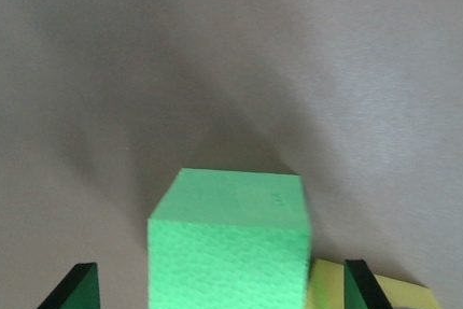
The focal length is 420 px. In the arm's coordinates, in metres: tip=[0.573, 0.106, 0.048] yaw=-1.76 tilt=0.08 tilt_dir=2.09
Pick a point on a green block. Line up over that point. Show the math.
Green block: at (230, 277)
Where the gripper would land: (221, 269)
Error right in the picture ≈ 0.004 m
Error up in the picture ≈ 0.000 m
Picture right, in the arm's axes = (cos(yaw), sin(yaw)) = (cos(-1.76), sin(-1.76)) = (-0.188, -0.982)
Picture up, in the arm's axes = (-sin(yaw), cos(yaw)) = (0.982, -0.188)
Move = error right × picture right + error up × picture up = 0.004 × (-0.188, -0.982) + 0.000 × (0.982, -0.188) = (-0.001, -0.004) m
New position = tip + move = (0.573, 0.106) + (-0.001, -0.004) = (0.572, 0.102) m
Distance to move = √((-0.001)² + (-0.004)²) = 0.004 m
Lined up to begin with (within 0.02 m)? 0.004 < 0.02, so yes
